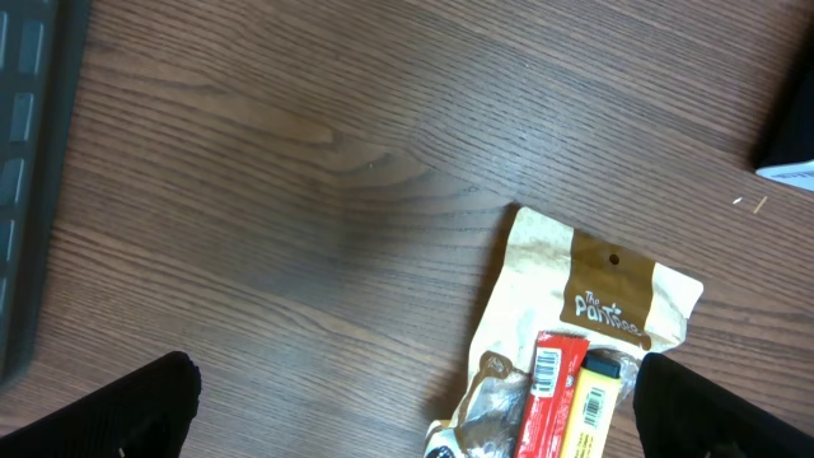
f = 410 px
Going 10 centimetres along the direction the fingers point: short of the packet near (580, 288) still?
[a] No
[b] Yes
=> b
Which way must you shift to be aligned with the packet near (580, 288): left or right?
[a] right
[b] left
=> a
